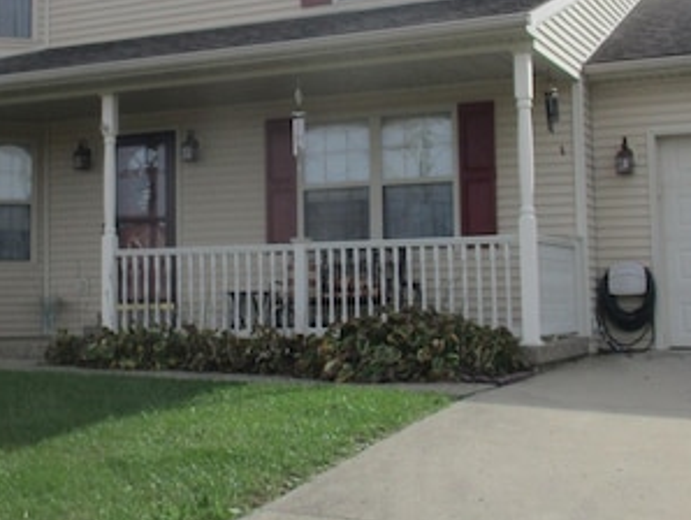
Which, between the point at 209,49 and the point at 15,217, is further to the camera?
the point at 15,217

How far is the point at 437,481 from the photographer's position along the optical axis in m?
5.36

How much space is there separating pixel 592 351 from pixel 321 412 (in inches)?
184

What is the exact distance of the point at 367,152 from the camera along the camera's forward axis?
1127cm

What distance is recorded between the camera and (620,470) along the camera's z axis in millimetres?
5571

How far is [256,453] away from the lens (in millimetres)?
5675

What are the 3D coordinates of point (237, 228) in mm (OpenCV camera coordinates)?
(-1179, -343, 11861)

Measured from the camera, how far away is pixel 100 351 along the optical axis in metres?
9.90

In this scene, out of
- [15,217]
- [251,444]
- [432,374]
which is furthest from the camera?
[15,217]

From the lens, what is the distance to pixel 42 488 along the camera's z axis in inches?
202

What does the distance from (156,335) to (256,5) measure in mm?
4067

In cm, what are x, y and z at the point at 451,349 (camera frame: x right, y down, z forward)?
(81, 69, 868)

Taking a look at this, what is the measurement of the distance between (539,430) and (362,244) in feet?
11.6

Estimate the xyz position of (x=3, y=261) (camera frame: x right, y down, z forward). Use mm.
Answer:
(-4016, 19, 12586)

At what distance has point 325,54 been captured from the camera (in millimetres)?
9521

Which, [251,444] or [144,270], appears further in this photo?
[144,270]

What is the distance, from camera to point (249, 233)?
11774 millimetres

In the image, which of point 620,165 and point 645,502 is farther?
point 620,165

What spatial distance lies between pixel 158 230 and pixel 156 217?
163mm

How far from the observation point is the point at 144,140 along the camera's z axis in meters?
12.3

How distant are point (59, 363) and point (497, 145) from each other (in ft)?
15.5

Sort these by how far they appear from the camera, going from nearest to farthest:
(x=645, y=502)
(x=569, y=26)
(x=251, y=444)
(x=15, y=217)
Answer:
(x=645, y=502) < (x=251, y=444) < (x=569, y=26) < (x=15, y=217)

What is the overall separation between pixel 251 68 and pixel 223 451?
16.4 ft
